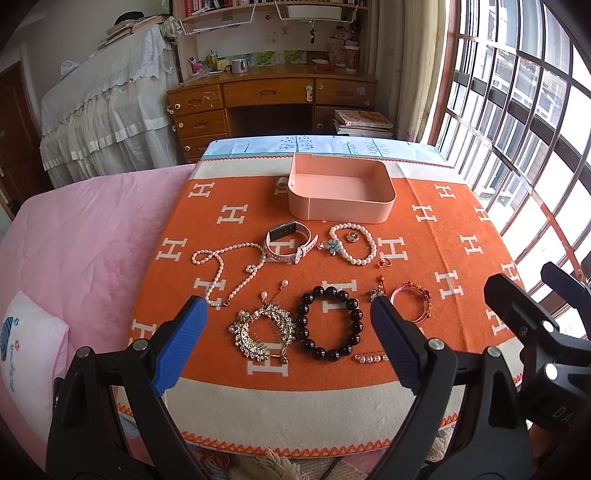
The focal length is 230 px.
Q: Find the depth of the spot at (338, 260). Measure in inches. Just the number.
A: 12.4
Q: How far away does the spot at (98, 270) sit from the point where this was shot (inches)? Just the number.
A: 17.9
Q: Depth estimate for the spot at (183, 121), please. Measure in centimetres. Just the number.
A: 114.8
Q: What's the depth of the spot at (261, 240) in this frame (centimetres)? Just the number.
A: 34.3
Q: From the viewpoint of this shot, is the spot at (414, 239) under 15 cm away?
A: No
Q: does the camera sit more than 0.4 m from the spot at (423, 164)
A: Yes
